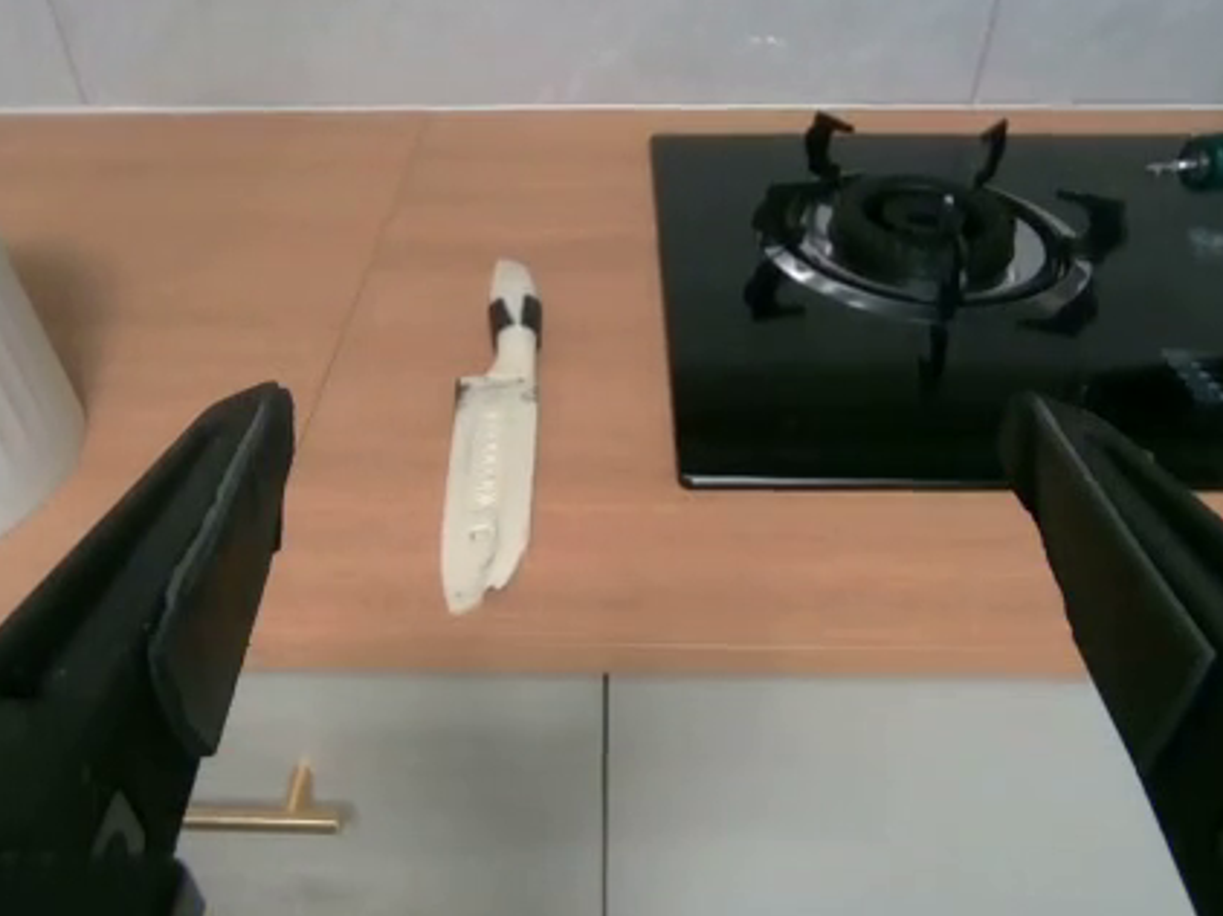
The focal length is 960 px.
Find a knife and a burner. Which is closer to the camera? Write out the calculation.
Knife: pixel (488, 471), depth ≈ 42.7 cm
Burner: pixel (923, 236), depth ≈ 58.6 cm
Comparison: 42.7 < 58.6
Closer to the camera: knife
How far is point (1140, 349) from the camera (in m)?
0.523
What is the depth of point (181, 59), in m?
0.830
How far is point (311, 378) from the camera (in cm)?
49.4
